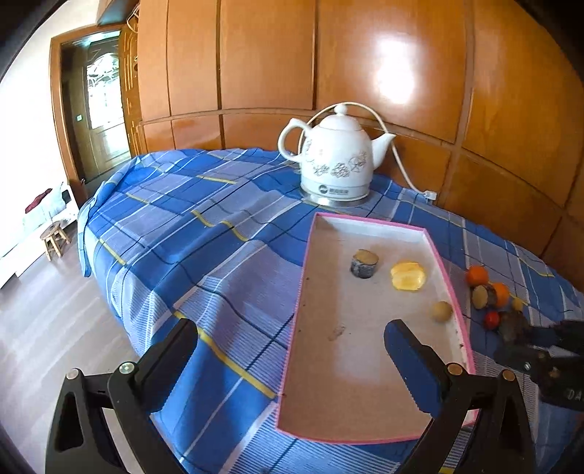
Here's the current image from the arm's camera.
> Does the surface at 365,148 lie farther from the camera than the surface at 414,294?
yes
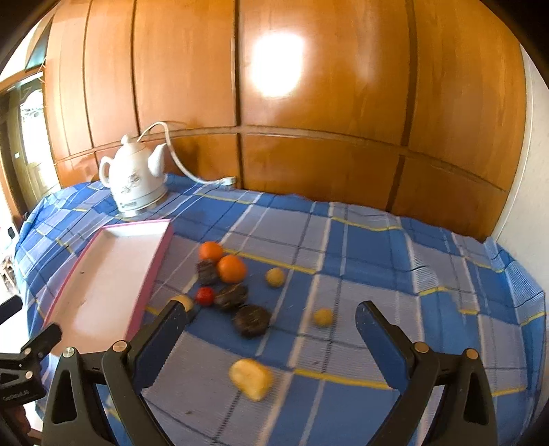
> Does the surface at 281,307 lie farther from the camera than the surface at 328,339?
yes
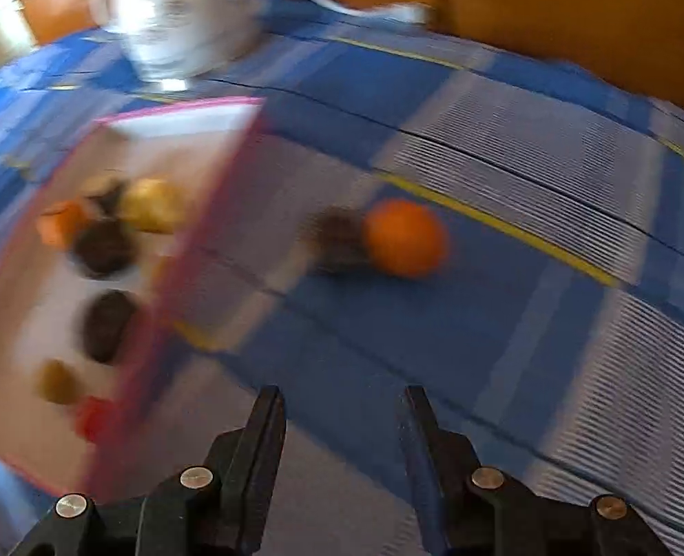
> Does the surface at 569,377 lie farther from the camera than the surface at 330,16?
no
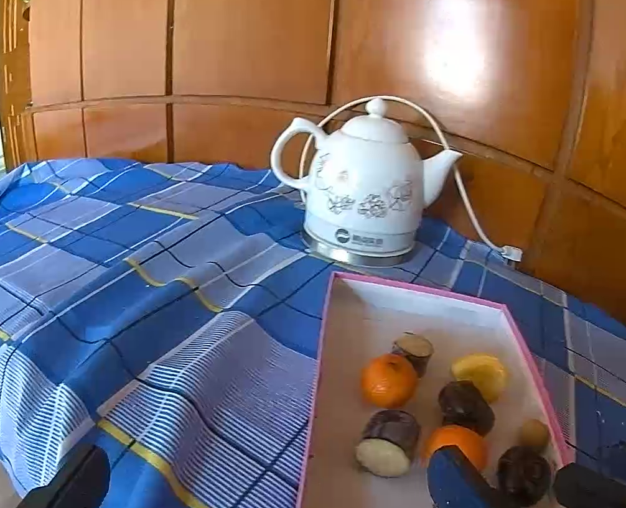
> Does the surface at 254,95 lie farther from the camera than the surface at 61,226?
yes
